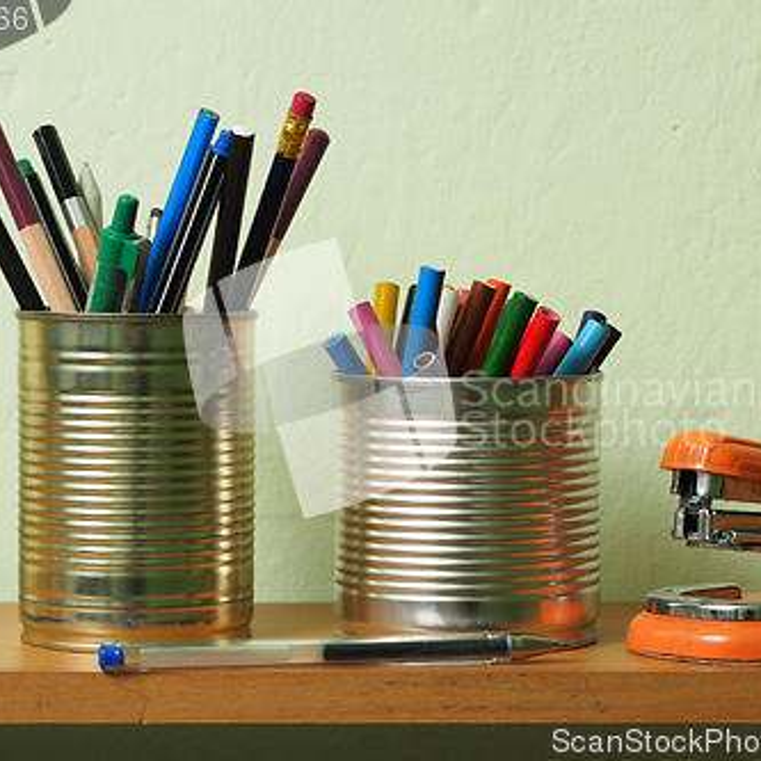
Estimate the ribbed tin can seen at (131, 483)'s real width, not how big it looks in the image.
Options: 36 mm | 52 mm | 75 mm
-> 75 mm
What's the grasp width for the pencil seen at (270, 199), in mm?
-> 8 mm
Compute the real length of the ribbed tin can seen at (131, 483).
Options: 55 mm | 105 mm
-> 105 mm
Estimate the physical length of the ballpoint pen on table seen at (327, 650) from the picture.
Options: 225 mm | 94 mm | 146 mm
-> 146 mm
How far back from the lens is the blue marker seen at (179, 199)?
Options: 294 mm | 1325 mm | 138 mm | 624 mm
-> 624 mm
